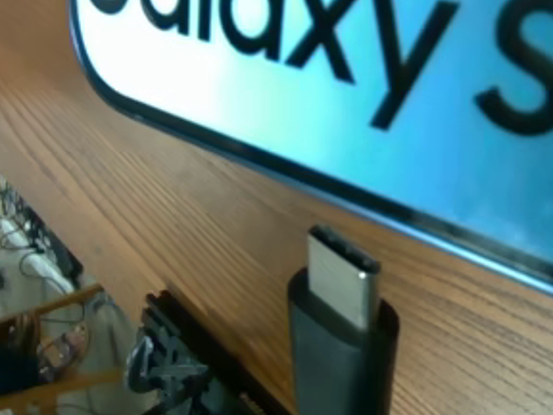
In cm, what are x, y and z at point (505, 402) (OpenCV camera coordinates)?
(11.9, 10.1, 30.5)

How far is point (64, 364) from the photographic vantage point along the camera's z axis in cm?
193.7

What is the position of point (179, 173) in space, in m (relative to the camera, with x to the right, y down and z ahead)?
(-0.071, -0.024, 0.484)

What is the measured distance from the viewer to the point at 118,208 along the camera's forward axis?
1.816ft

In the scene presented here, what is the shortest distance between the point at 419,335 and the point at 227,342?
172 mm

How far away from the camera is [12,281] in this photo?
7.926 ft

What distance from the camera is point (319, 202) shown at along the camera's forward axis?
1.256 ft

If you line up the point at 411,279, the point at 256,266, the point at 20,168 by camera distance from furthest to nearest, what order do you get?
the point at 20,168 > the point at 256,266 > the point at 411,279

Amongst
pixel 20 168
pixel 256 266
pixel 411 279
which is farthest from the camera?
pixel 20 168

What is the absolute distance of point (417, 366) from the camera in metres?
0.34

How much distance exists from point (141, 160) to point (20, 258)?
79.34 inches

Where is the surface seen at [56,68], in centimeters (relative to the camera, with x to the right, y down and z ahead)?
(-19.6, -12.5, 60.3)

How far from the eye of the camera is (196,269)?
483 mm

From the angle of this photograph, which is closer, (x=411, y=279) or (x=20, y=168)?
(x=411, y=279)

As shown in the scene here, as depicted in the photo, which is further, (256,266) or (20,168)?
(20,168)

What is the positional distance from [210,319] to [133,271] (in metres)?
0.10

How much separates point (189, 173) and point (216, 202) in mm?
36

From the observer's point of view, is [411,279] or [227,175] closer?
[411,279]

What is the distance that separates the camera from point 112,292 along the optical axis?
0.58m

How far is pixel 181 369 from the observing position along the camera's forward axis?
462 mm

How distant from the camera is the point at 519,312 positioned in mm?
295

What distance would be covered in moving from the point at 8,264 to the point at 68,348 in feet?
2.01

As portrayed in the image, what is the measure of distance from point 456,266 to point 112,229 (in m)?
0.34
